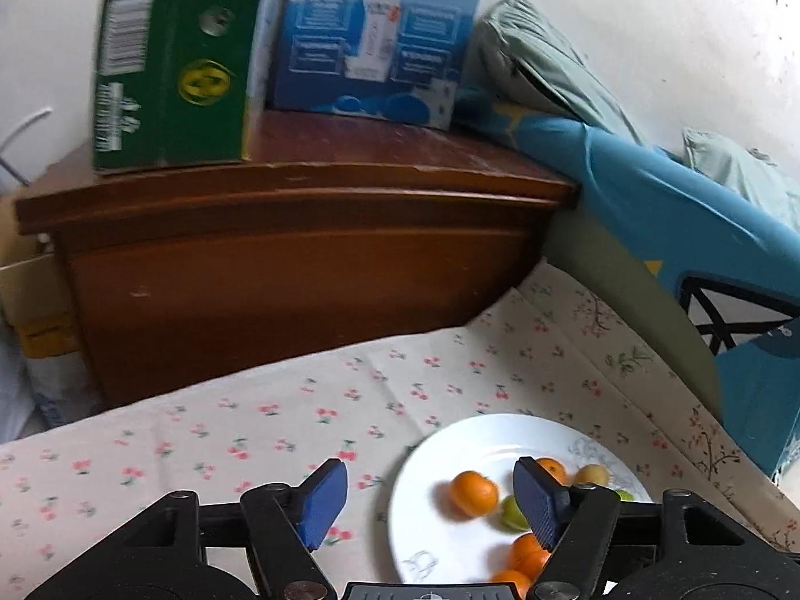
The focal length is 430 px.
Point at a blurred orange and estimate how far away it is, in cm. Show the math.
Pixel: (474, 493)
Edge pixels: (452, 481), (495, 508)
Apparent size = sqrt((495 - 452)^2 + (508 - 481)^2) = 51 px
Actual size: about 3.3 cm
Distance = focal length * actual size / apparent size = 430 * 3.3 / 51 = 27.8 cm
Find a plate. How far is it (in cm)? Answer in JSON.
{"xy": [431, 455], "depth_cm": 29.4}
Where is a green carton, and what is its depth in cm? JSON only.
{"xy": [166, 69], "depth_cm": 18.1}
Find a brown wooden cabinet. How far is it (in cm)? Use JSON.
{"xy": [293, 265], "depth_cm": 32.8}
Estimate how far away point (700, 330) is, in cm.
28.9
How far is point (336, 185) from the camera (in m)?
0.285
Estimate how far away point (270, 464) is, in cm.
27.2
